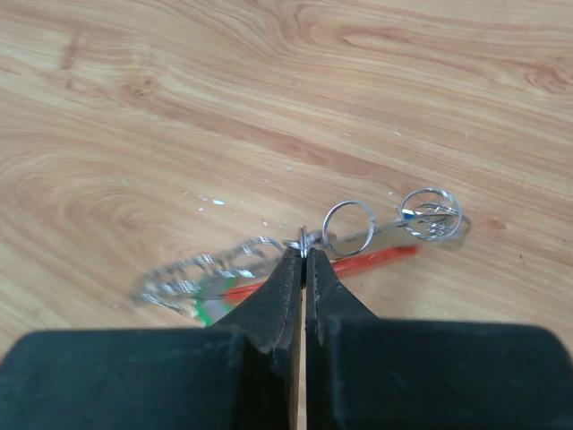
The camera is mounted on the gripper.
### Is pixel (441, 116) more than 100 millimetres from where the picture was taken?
yes

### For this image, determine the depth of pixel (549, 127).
221 millimetres

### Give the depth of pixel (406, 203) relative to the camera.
233 millimetres

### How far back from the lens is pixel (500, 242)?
213 millimetres

